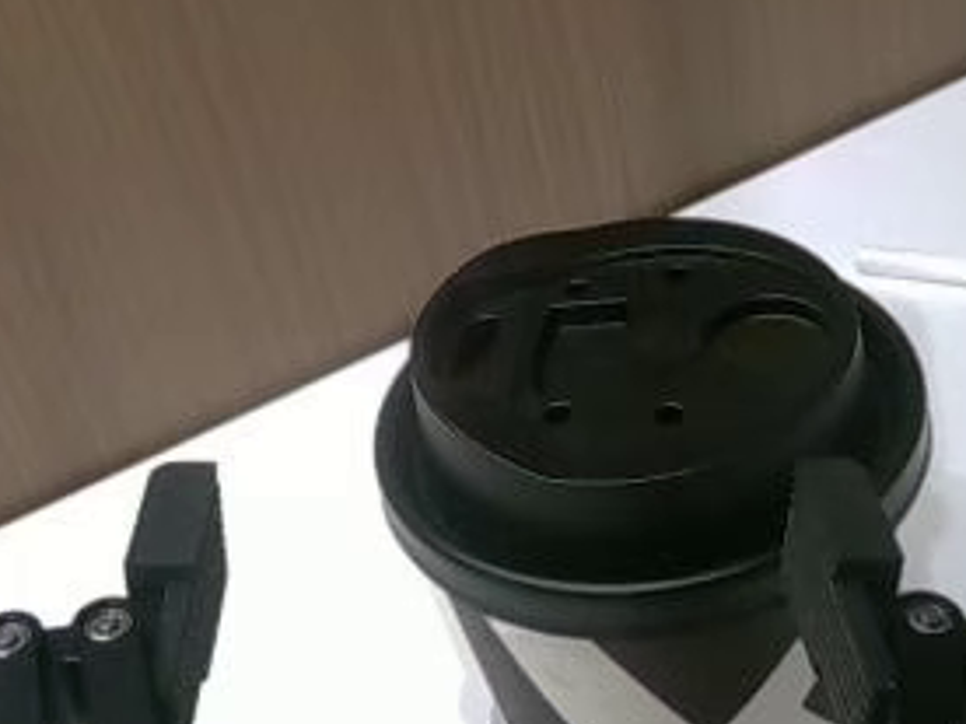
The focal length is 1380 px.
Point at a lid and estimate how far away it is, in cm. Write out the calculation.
Position in the image: (603, 410)
Edges: (378, 464), (922, 384)
Size in pixels = √((922 - 378)² + (464 - 384)²) = 550 px
Physical size ≈ 8.0 cm
Depth = focal length × physical size / size in pixels = 1380 × 8.0 / 550 = 20.1 cm
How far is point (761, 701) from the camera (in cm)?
19.3
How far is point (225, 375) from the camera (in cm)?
40.6
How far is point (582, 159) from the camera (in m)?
0.435
